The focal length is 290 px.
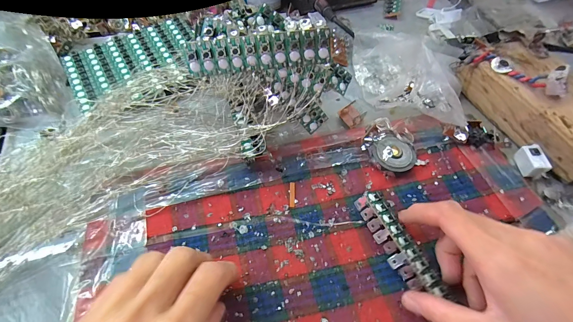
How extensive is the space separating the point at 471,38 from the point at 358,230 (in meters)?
0.284

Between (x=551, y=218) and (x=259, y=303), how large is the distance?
245 millimetres

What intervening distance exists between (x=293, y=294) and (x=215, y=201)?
0.093 metres

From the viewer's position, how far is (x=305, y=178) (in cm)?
25.0

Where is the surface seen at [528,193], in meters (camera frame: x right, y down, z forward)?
(0.208, 0.028, 0.253)

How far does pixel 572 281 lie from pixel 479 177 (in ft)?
0.435

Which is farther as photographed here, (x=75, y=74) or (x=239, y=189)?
(x=75, y=74)

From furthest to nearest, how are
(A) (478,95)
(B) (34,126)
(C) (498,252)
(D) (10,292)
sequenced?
1. (A) (478,95)
2. (B) (34,126)
3. (D) (10,292)
4. (C) (498,252)

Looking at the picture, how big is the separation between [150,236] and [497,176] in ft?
0.964

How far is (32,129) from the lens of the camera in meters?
0.267

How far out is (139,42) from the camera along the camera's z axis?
0.313 meters

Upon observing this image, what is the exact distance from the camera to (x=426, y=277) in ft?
0.657

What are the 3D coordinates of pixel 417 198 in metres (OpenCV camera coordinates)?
(0.110, 0.031, 0.246)

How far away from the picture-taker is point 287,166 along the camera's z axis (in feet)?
0.841

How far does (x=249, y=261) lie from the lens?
0.215 metres

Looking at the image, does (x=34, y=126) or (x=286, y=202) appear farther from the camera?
(x=34, y=126)

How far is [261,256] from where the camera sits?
217 millimetres

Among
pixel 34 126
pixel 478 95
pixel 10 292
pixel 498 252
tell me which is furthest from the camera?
pixel 478 95

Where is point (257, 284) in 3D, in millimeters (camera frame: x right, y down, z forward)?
(-21, 87, 207)

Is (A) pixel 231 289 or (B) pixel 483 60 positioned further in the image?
(B) pixel 483 60

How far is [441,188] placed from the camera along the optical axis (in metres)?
0.252

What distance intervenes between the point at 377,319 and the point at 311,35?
7.57 inches

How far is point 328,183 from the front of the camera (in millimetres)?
250
